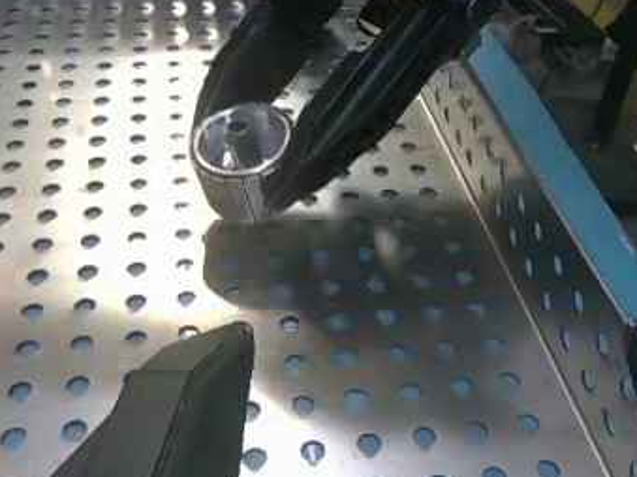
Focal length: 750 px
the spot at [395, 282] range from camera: 23.5 centimeters.
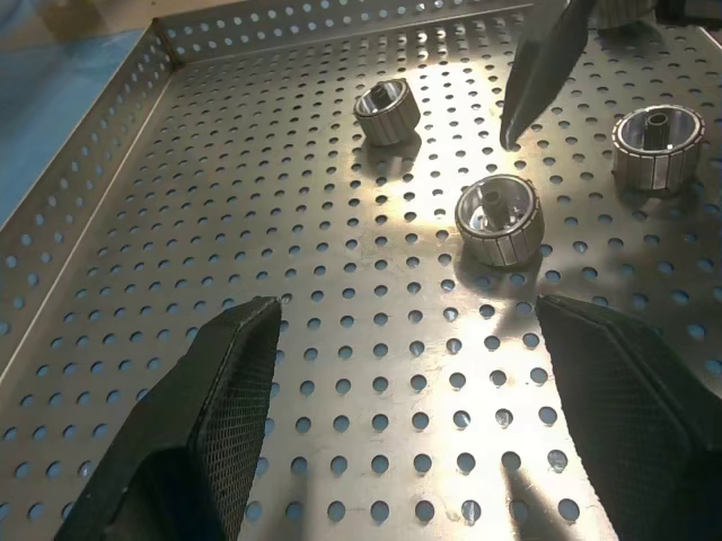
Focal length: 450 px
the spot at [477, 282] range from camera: 19.3 centimeters.
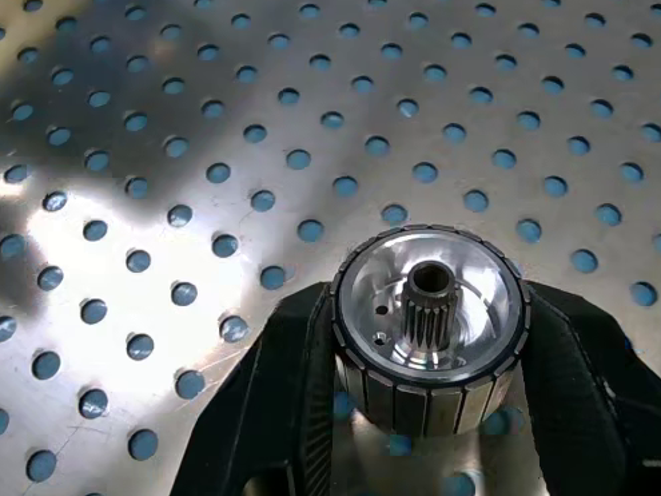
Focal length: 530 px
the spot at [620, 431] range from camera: 5.9 centimeters.
